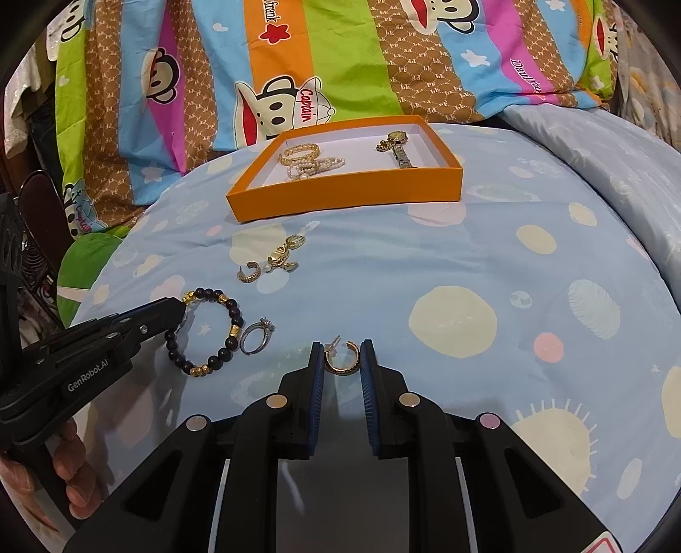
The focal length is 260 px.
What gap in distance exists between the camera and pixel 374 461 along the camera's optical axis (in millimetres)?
96

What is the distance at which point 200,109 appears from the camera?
0.479 m

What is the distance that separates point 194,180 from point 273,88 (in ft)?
0.839

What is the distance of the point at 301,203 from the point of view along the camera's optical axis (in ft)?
0.720

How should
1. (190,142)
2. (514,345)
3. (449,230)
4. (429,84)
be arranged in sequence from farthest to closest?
(190,142)
(429,84)
(449,230)
(514,345)

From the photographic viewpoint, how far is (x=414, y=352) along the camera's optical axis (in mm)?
127

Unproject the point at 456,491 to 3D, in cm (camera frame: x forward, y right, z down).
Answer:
(4.2, 2.6, 4.7)

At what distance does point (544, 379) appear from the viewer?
0.322ft

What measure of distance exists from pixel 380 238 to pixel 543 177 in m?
0.220

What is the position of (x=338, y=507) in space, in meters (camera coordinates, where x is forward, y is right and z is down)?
(0.084, -0.002, 0.095)

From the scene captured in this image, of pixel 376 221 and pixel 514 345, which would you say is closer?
pixel 514 345

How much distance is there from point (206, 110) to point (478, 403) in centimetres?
73.0

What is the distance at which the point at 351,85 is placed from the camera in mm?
413

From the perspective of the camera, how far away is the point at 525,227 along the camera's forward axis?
16.9cm

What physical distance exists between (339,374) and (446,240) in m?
0.117

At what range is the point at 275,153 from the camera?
1.063 feet

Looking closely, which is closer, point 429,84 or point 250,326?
point 250,326

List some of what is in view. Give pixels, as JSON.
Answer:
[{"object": "gold hoop earring", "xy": [341, 360]}]
